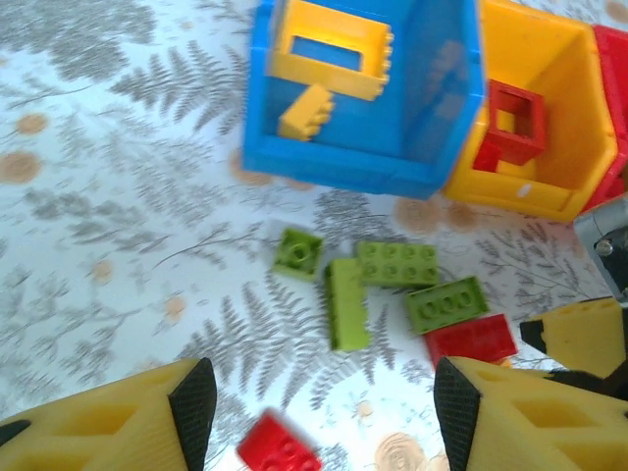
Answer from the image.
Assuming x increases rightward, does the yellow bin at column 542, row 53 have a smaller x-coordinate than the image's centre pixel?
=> no
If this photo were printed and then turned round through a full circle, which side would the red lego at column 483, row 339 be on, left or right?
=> right
